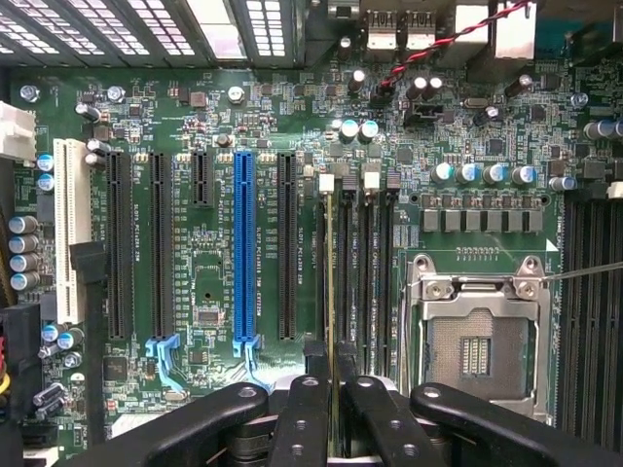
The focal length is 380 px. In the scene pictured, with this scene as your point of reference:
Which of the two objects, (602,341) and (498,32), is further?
(602,341)

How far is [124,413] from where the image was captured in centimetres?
19.3

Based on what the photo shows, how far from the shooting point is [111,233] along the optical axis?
0.18m

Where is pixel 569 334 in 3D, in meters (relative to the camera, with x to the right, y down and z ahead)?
(0.130, 0.048, 0.190)

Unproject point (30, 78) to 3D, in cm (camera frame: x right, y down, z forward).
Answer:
(-13.7, -7.8, 18.5)

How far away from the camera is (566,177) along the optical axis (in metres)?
0.18

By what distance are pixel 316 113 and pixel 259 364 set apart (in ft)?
0.42

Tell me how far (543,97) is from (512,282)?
0.309ft

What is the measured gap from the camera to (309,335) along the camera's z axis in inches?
7.60

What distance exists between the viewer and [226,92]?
188 millimetres

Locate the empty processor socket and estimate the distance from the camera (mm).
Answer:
[477,341], 192 mm

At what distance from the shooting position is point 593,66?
19.0 centimetres

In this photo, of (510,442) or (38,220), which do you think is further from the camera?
(38,220)

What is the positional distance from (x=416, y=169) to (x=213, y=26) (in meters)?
0.11

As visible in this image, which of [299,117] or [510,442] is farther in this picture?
[299,117]

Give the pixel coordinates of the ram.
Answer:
(332, 282)

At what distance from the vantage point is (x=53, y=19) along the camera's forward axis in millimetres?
143

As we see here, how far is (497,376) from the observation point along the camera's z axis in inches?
7.58

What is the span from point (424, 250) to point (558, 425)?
0.378 ft
